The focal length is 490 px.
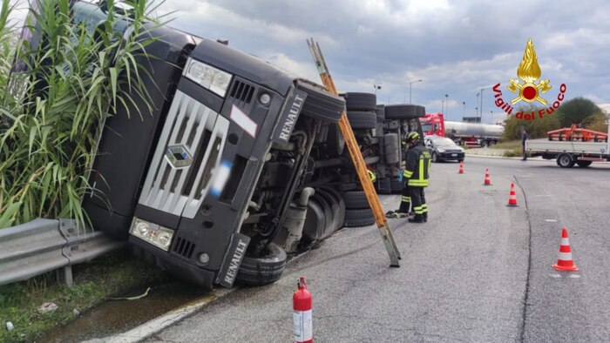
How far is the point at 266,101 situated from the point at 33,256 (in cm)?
198

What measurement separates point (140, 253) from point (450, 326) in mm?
2490

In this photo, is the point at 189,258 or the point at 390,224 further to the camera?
the point at 390,224

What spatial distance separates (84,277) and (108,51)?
1.84 m

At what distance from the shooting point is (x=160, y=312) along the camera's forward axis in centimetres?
378

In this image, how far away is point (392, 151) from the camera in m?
10.0

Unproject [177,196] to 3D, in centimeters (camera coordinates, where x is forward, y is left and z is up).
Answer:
(373, 97, -19)

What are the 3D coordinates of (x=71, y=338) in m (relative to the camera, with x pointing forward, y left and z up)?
(3.27, 1.56, -1.11)

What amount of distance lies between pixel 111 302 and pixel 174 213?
0.93 m

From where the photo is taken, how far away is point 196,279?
377 centimetres

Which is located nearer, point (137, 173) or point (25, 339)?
point (25, 339)

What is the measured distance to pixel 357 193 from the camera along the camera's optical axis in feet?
24.9

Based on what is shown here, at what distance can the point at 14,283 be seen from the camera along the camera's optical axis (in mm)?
3480

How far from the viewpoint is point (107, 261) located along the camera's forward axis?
4332 mm

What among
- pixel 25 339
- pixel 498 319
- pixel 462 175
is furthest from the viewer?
pixel 462 175

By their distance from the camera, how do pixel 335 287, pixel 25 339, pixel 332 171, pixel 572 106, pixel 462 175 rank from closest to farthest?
pixel 25 339
pixel 335 287
pixel 332 171
pixel 462 175
pixel 572 106

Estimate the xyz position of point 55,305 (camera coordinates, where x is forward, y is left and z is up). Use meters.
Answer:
(3.57, 1.82, -0.97)

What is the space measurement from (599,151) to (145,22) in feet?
67.2

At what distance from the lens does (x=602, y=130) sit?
3616 centimetres

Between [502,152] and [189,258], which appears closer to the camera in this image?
[189,258]

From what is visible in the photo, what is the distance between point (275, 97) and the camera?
368 centimetres

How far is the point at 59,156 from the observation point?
392cm

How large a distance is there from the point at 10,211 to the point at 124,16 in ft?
5.70
